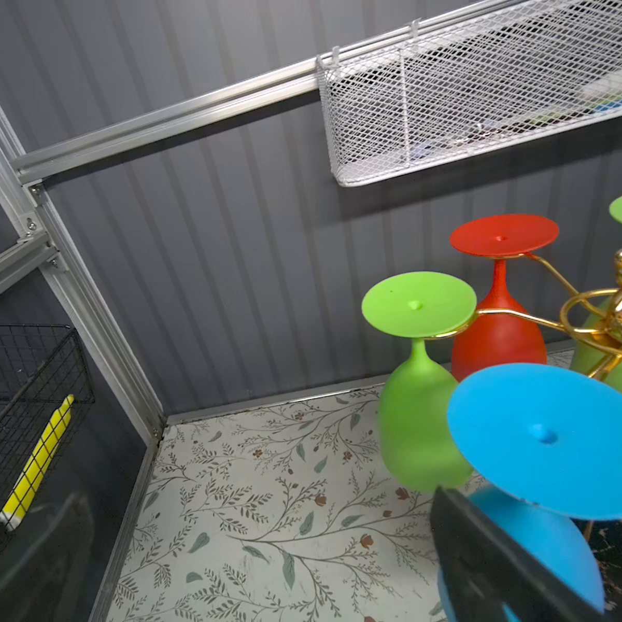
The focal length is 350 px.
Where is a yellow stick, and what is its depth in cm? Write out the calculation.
Pixel: (28, 484)
Edges: (5, 526), (73, 397)
Apparent span = sqrt((73 - 5)^2 + (526 - 397)^2) = 146 px
True span: about 11.5 cm
Distance from the camera = focal length * true span / apparent span = 350 * 11.5 / 146 = 27.6 cm
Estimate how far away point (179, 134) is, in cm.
46.7
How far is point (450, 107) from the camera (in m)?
0.339
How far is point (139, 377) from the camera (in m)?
0.670
